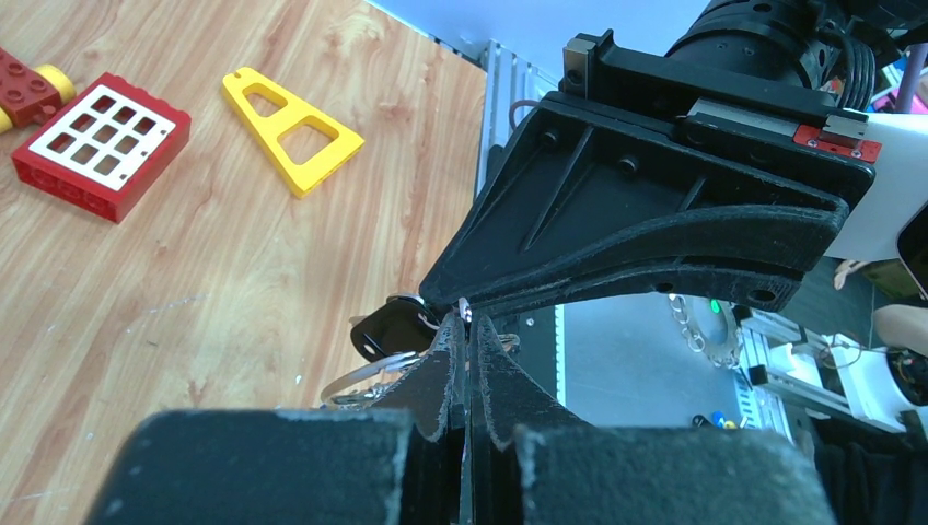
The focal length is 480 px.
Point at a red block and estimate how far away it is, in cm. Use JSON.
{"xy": [97, 153], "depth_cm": 32.7}
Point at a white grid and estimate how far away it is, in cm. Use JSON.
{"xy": [114, 179], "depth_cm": 32.6}
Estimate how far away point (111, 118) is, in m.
0.34
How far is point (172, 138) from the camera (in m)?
0.36
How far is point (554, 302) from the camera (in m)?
0.16
